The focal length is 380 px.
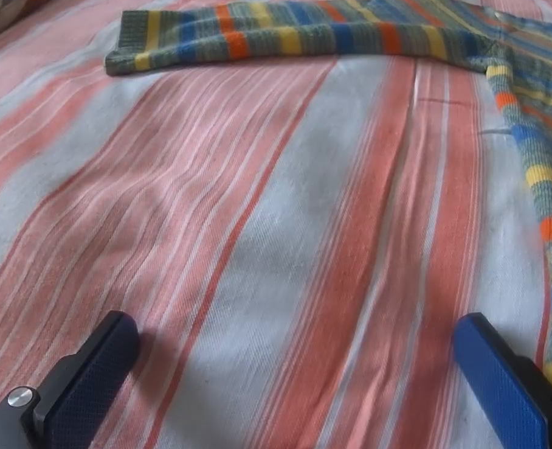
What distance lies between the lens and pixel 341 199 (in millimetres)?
128

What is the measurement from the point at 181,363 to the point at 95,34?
254mm

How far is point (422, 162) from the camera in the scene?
0.454ft

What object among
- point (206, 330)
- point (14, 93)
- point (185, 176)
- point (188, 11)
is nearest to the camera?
point (206, 330)

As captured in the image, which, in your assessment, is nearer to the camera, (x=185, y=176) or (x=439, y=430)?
(x=439, y=430)

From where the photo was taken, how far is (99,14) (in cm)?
26.7

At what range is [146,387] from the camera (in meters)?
0.093

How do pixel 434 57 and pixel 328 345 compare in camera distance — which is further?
pixel 434 57

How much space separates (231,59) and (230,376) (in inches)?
6.47

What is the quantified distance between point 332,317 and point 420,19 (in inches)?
9.40

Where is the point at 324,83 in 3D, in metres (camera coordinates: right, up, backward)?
(0.023, 0.069, -0.174)

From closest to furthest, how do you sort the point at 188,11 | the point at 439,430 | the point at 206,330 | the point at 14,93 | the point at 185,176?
the point at 439,430, the point at 206,330, the point at 185,176, the point at 14,93, the point at 188,11

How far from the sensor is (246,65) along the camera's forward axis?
0.616 feet

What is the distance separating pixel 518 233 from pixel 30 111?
0.242 meters

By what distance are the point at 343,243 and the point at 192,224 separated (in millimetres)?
50

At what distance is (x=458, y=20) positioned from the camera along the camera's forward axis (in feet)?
0.784

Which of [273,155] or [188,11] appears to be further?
[188,11]

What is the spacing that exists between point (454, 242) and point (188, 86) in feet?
0.468

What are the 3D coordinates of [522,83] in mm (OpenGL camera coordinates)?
(139, 79, -168)

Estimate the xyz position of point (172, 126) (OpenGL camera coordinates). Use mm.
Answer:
(-46, 42, -157)

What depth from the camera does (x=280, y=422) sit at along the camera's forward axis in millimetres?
86

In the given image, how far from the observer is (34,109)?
6.77 inches

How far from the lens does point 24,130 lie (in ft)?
0.525
